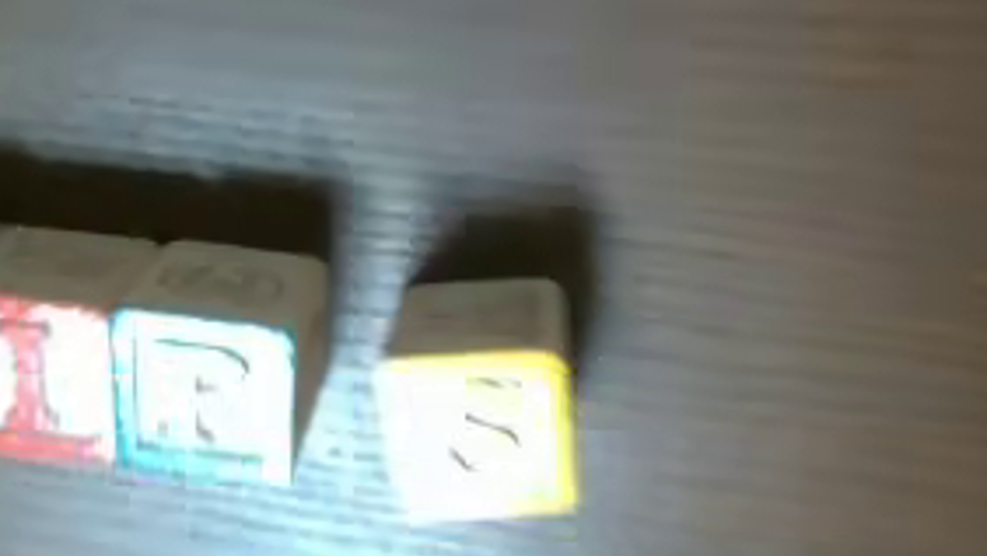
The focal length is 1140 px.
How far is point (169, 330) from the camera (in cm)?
17.7
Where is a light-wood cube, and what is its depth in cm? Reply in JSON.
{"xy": [33, 295], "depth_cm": 18.0}
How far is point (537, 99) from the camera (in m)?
0.185
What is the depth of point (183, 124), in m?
0.192
